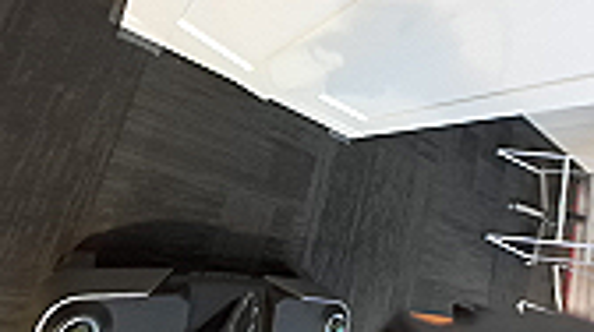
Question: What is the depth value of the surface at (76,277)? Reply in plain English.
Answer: Along the camera's viewing axis, the surface at (76,277) is 22.4 in out.

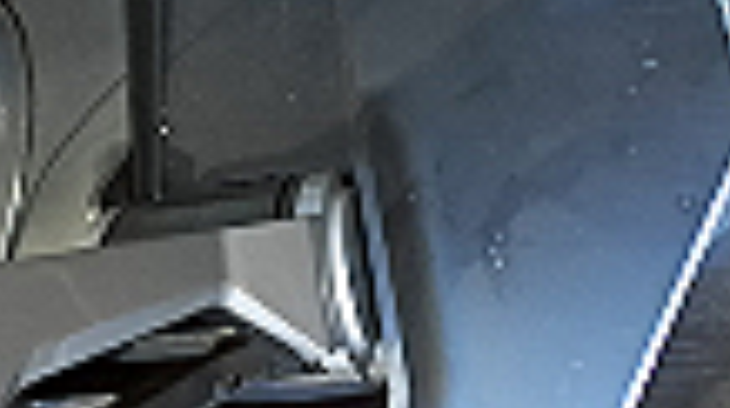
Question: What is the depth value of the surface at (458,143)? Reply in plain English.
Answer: Along the camera's viewing axis, the surface at (458,143) is 15.7 in out.

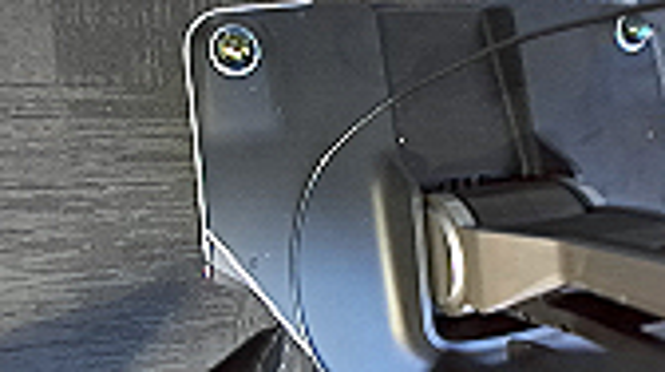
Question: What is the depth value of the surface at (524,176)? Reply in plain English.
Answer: Along the camera's viewing axis, the surface at (524,176) is 18.5 in out.

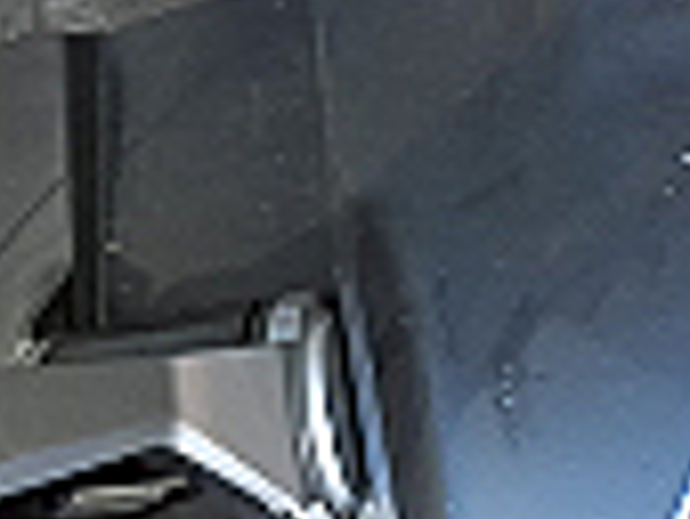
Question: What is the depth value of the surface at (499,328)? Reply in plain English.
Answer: Along the camera's viewing axis, the surface at (499,328) is 15.3 in out.

